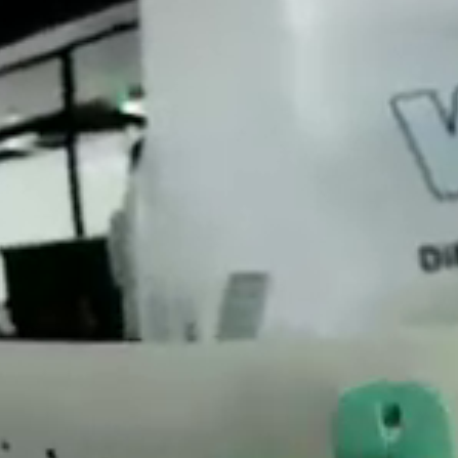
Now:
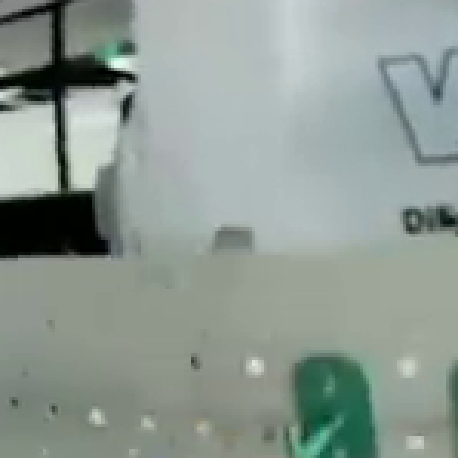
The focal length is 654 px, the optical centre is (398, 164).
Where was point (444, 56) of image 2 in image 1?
[455, 89]
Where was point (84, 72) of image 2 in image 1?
[96, 116]
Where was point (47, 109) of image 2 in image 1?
[60, 155]
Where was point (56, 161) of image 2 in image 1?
[70, 207]
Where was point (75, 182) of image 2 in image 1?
[89, 229]
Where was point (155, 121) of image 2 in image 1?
[165, 165]
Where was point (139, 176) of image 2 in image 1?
[151, 222]
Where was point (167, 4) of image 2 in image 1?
[174, 47]
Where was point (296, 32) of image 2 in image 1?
[305, 70]
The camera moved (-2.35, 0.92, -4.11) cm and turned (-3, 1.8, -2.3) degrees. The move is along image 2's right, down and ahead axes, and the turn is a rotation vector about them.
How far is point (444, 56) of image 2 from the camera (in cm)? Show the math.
Match in image 1: (455, 89)
Lens distortion: small
With the camera's turn undone = (455, 89) rotated by (3, -1.8, 2.3) degrees = (438, 56)
Shift in x = 438 - 444 = -6 px, too small to triangulate
Depth ≈ 268.2 cm
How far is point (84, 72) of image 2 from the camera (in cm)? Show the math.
Match in image 1: (96, 116)
Lens distortion: too large to triangulate
Depth ≈ 360.8 cm
